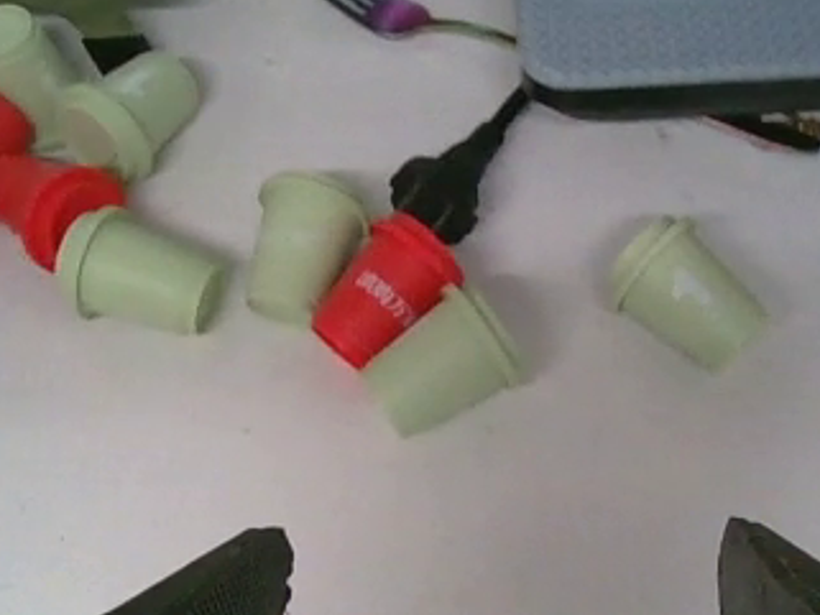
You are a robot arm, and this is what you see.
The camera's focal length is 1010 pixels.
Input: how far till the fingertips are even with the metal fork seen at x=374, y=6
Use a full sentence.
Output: The axial distance from the jaws to the metal fork seen at x=374, y=6 is 0.281 m.
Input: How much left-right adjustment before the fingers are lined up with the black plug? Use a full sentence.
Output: The side offset from the fingertips to the black plug works out to 0.016 m to the left.
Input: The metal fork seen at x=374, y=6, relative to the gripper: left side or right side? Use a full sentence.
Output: To bring the tool in line with the metal fork seen at x=374, y=6, nudge it left.
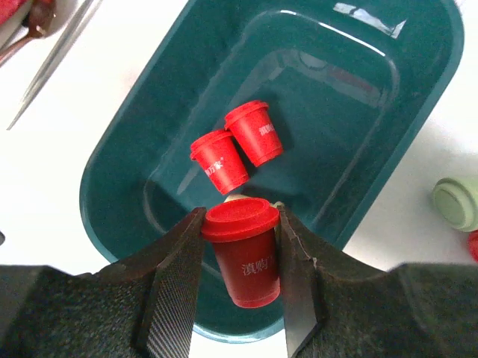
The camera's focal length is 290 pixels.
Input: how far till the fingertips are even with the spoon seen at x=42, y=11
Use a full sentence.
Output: The axial distance from the jaws to the spoon seen at x=42, y=11 is 0.226 m.
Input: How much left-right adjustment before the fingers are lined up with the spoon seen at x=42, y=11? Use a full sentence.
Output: The side offset from the fingertips to the spoon seen at x=42, y=11 works out to 0.189 m to the left.
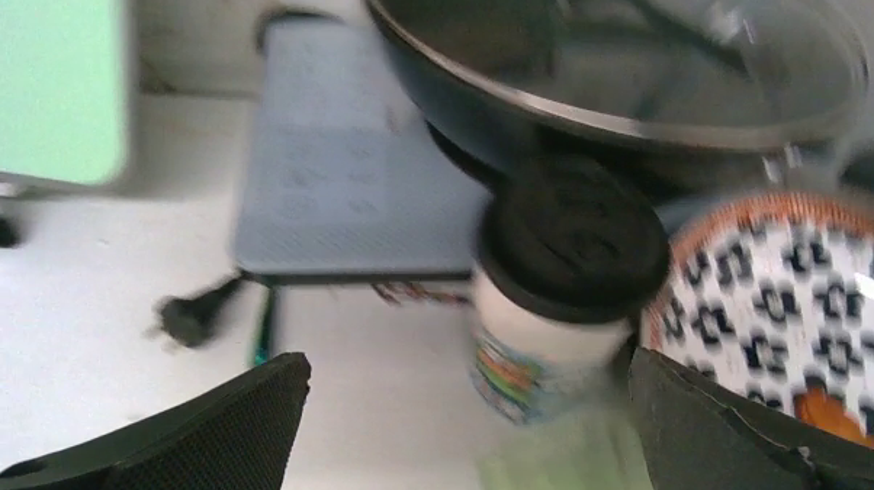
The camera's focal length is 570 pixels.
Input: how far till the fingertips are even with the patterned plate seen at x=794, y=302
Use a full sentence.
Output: The axial distance from the jaws to the patterned plate is 0.120 m.
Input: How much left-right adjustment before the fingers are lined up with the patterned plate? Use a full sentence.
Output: The side offset from the fingertips to the patterned plate works out to 0.188 m to the right.
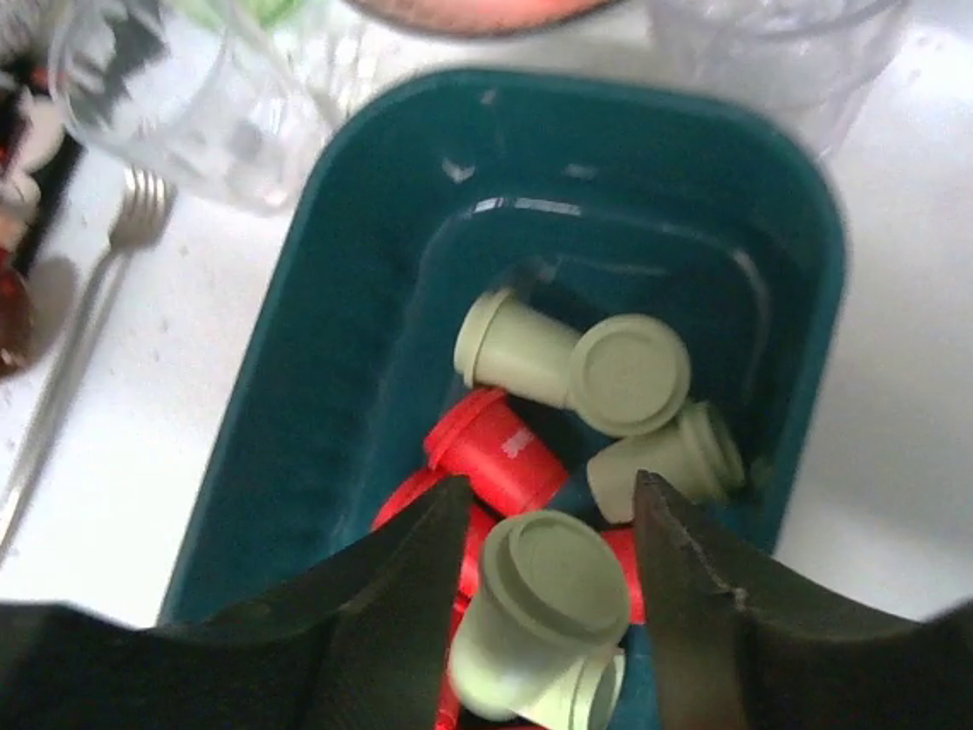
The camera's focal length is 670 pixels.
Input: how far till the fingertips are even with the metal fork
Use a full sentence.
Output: The axial distance from the jaws to the metal fork is 0.191 m.
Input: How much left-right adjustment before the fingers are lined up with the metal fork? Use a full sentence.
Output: The side offset from the fingertips to the metal fork works out to 0.180 m to the left.
